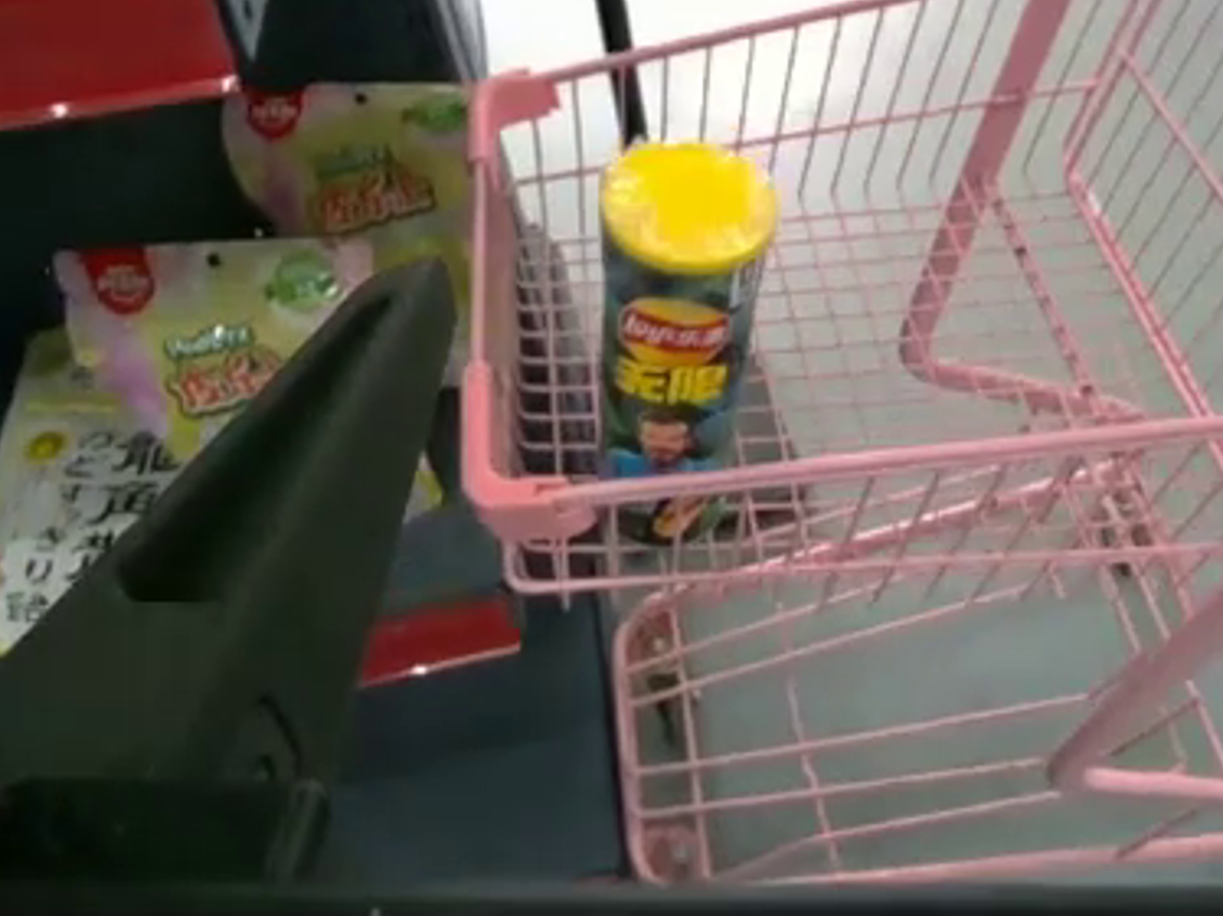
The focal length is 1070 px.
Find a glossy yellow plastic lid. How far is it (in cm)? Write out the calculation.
Pixel: (685, 191)
Edges: (603, 209), (776, 209)
Apparent size = 776 - 603 = 173 px
Actual size ~ 6.6 cm
Distance from the camera = focal length * actual size / apparent size = 1070 * 6.6 / 173 = 40.8 cm
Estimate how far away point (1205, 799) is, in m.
0.74
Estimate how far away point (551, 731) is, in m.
0.97
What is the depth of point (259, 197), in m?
0.68
